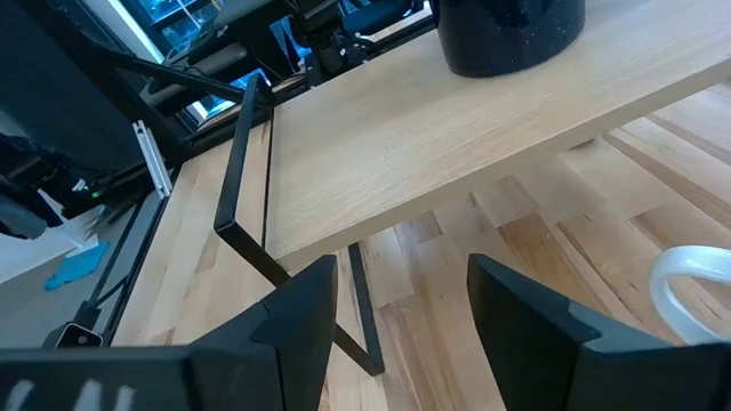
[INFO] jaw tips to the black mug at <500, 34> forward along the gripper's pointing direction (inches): 5
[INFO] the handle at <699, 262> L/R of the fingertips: right
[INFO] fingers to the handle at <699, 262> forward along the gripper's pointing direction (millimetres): 41
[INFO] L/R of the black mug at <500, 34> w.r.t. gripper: right
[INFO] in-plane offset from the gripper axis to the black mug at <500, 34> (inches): right by 2, up by 3
